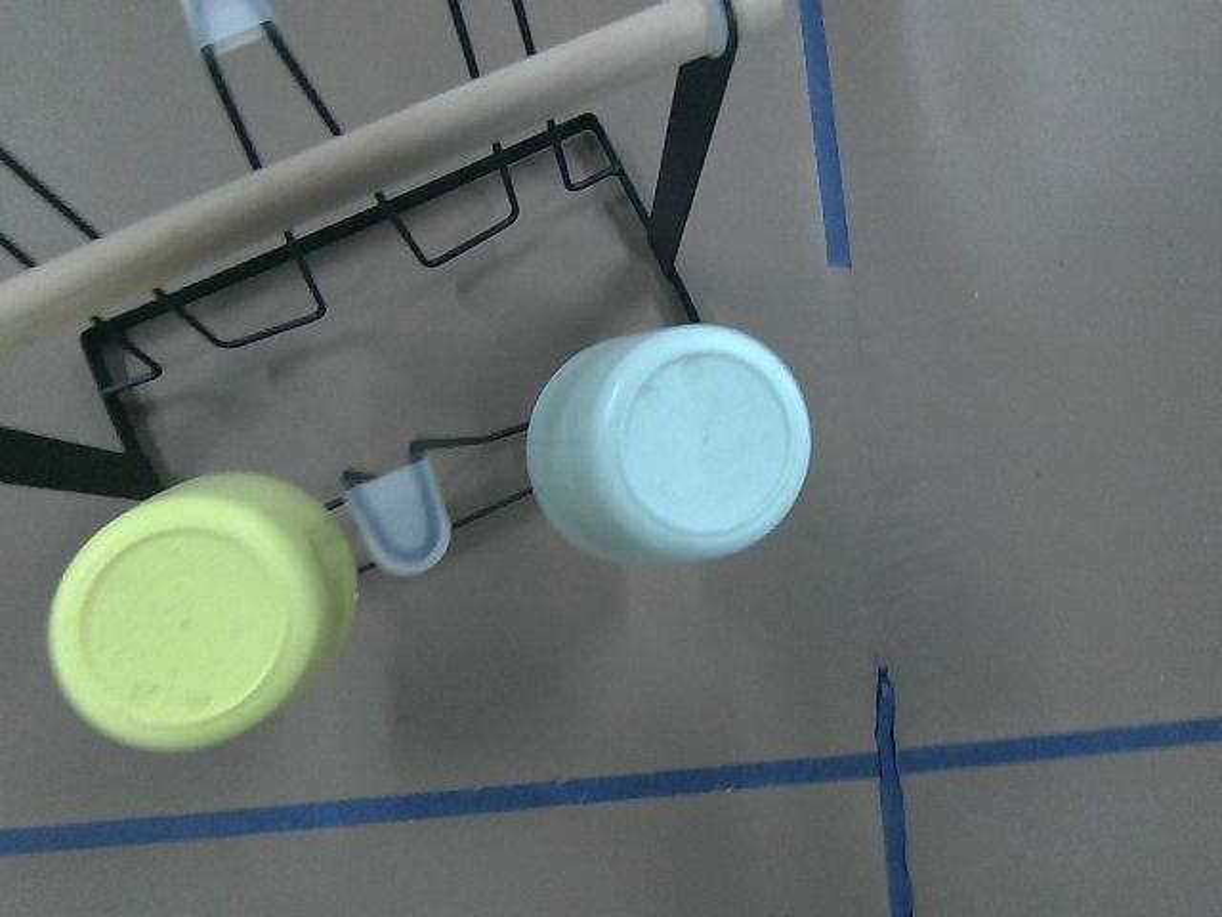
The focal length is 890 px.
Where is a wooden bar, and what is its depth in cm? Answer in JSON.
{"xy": [384, 161], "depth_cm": 19.6}
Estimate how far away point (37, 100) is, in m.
0.377
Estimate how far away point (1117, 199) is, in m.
0.394
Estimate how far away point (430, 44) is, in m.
0.387
